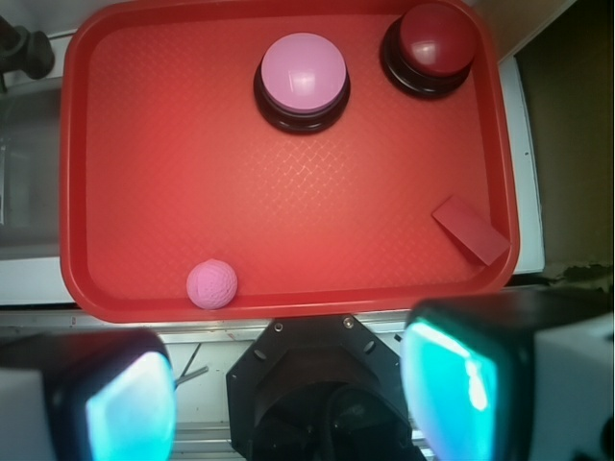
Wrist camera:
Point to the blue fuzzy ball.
I can't answer that: there isn't a blue fuzzy ball in the photo.
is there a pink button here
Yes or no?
Yes
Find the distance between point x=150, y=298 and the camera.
28.4cm
